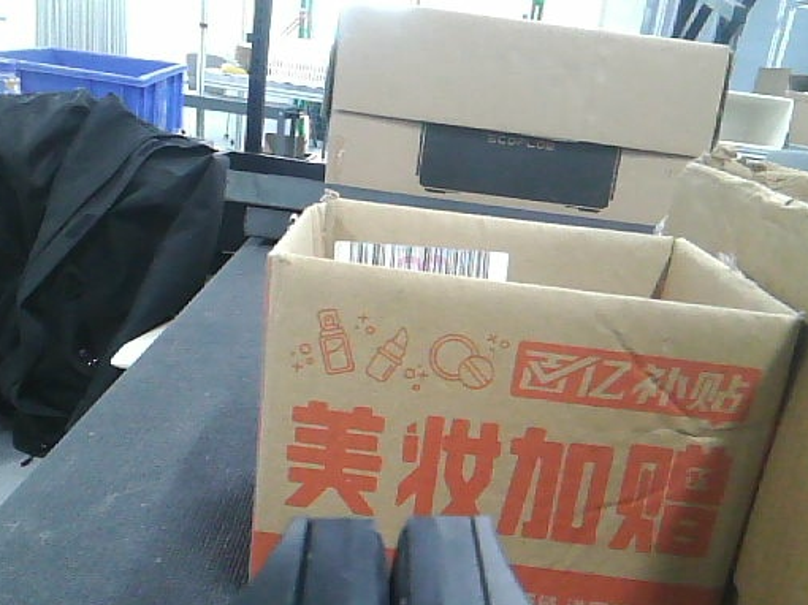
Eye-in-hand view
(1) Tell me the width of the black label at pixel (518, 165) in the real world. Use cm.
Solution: Around 7.2 centimetres.
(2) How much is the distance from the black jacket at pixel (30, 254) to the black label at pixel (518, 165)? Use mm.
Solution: Around 651 millimetres.
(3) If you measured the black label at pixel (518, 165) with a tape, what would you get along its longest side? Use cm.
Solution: Around 23.0 centimetres.
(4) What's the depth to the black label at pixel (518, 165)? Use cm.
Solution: Around 92.6 centimetres.
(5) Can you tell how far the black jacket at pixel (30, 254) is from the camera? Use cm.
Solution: Around 106.1 centimetres.
